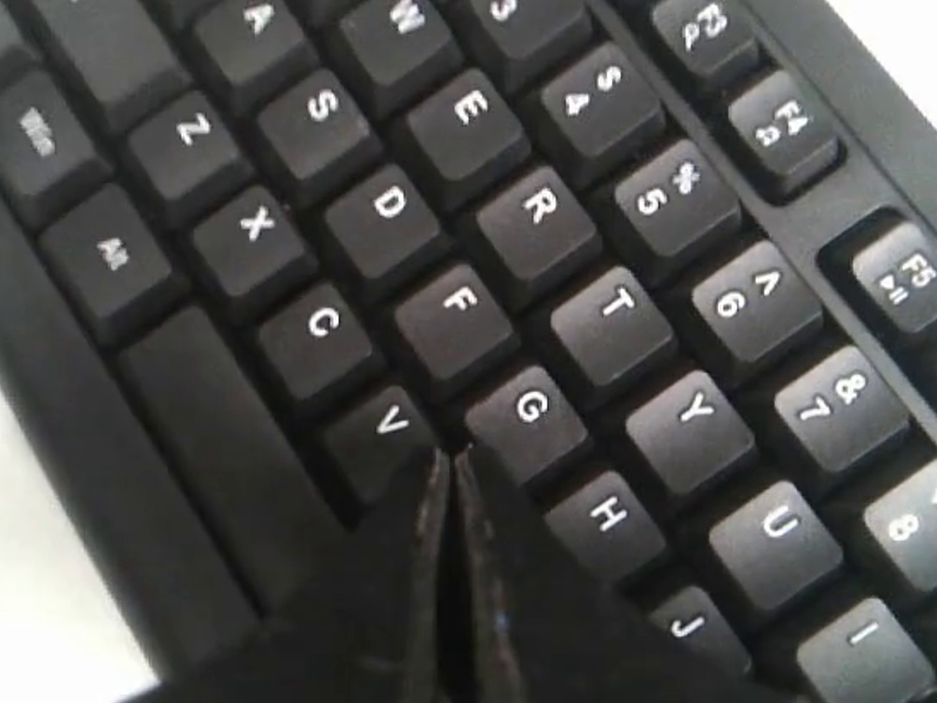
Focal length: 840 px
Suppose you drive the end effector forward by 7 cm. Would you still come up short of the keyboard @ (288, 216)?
nope
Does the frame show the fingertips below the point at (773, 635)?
nope
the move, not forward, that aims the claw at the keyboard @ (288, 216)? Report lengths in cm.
left by 2.5; up by 4.2
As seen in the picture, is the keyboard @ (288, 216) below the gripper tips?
nope
